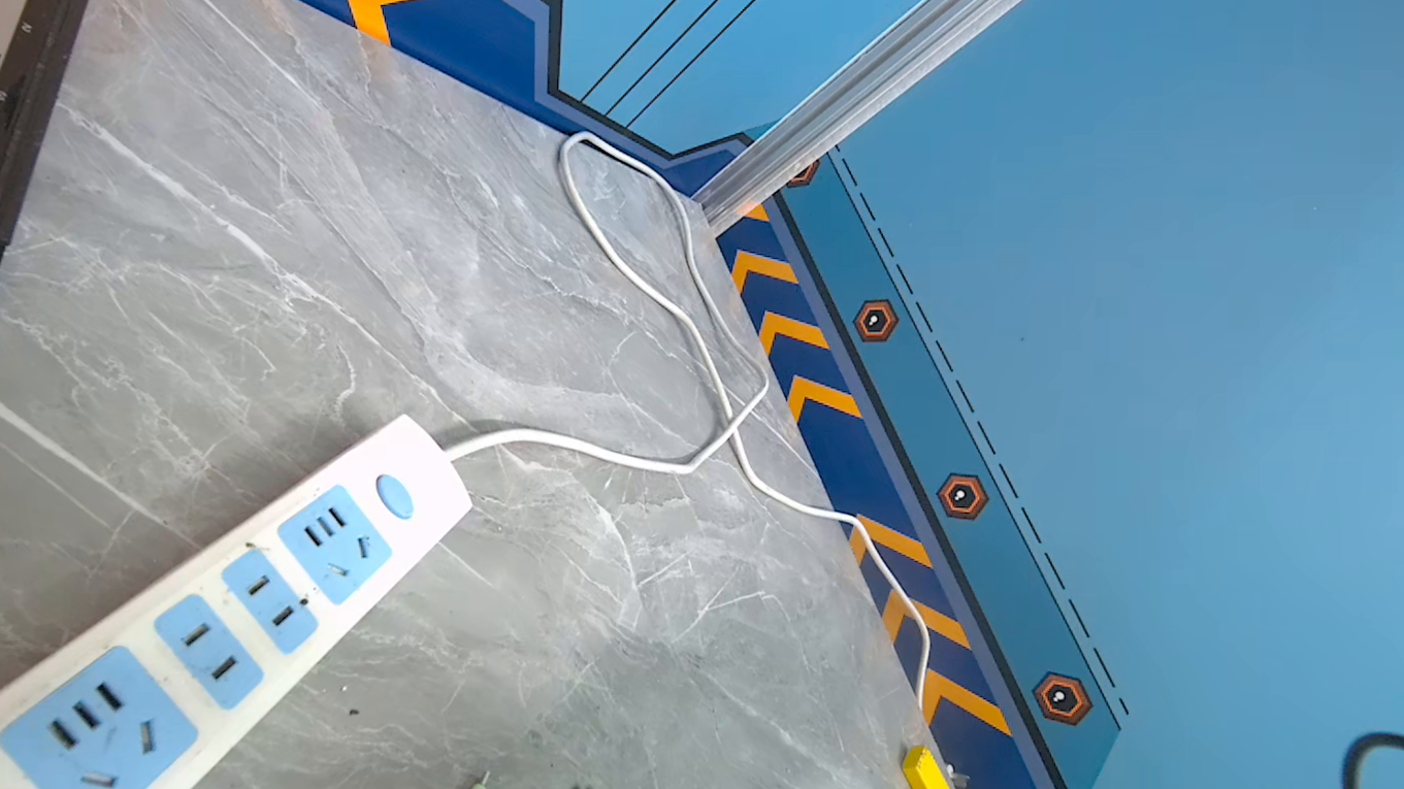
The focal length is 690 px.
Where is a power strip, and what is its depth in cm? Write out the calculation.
Location: (192, 661)
Endpoints: (123, 608), (229, 748)
Size in the image = √((229 - 123)² + (748 - 608)²) = 176 px
True size ≈ 4.9 cm
Depth = focal length × true size / size in the image = 690 × 4.9 / 176 = 19.2 cm
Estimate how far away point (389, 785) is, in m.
0.266
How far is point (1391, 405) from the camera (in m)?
0.548
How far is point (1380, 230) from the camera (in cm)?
54.9
